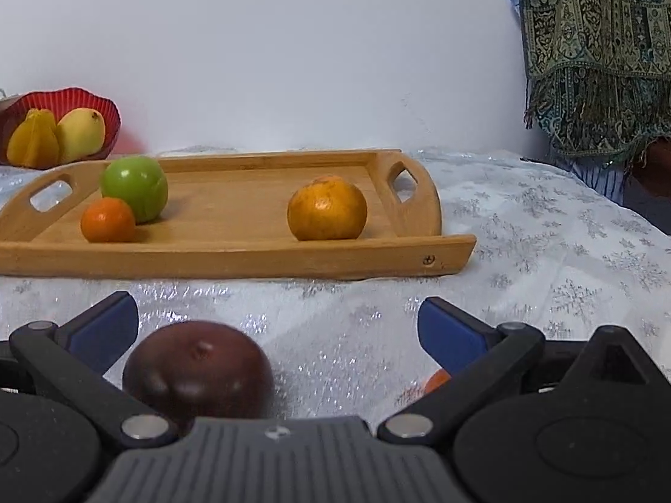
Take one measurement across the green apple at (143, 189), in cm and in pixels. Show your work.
Real size ≈ 6.0 cm
Edges: (110, 162), (164, 206)
Size in the image = √((164 - 110)² + (206 - 162)²) = 70 px
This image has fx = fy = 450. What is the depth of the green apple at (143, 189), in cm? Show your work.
Depth = focal length × real size / size in the image = 450 × 6.0 / 70 = 38.6 cm
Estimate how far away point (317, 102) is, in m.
0.760
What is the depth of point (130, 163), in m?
0.364
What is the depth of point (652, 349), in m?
0.185
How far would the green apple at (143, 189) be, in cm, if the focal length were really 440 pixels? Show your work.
Depth = focal length × real size / size in the image = 440 × 6.0 / 70 = 37.7 cm
